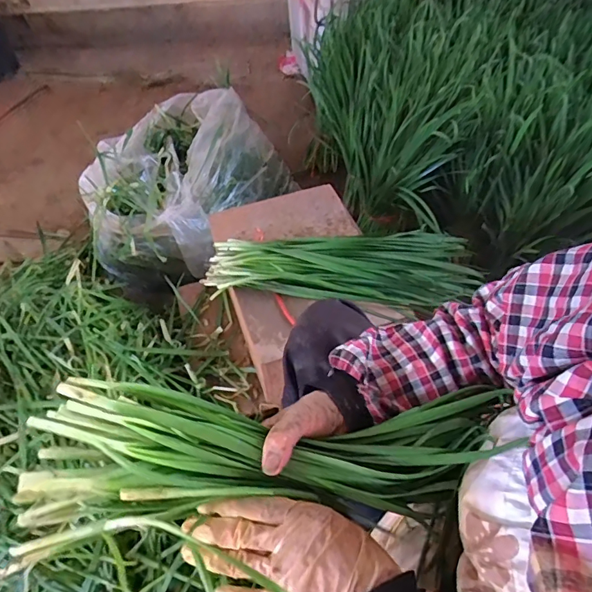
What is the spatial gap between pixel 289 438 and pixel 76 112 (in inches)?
62.73

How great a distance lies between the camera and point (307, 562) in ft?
1.018

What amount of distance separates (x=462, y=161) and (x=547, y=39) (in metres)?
0.348

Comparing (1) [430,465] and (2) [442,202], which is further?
(2) [442,202]

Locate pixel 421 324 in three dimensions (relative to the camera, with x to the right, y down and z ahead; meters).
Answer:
(0.125, 0.029, 0.447)

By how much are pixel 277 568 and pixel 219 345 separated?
1.817 feet

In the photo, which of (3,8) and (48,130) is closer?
(48,130)

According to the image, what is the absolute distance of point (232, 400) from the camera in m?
0.769

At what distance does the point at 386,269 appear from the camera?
754 mm

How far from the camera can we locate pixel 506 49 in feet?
3.091

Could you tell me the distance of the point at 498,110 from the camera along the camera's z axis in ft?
2.828

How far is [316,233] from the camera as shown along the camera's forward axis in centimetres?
85.8

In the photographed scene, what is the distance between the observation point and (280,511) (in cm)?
33.3

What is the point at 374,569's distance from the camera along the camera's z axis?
1.005 ft

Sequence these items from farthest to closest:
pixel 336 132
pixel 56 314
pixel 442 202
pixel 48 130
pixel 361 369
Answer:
pixel 48 130, pixel 336 132, pixel 442 202, pixel 56 314, pixel 361 369

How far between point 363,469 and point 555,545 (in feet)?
0.508

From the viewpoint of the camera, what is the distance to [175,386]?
76.6 cm

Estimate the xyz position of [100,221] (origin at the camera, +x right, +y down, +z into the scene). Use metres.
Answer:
(-0.393, -0.150, 0.922)

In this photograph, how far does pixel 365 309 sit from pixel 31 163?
1.235 meters

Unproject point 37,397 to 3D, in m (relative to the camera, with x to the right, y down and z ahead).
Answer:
(-0.422, 0.166, 0.744)

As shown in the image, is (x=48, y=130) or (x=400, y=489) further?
(x=48, y=130)

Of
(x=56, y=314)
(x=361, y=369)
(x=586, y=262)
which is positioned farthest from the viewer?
(x=56, y=314)

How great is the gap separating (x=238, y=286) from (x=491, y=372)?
45.1 centimetres
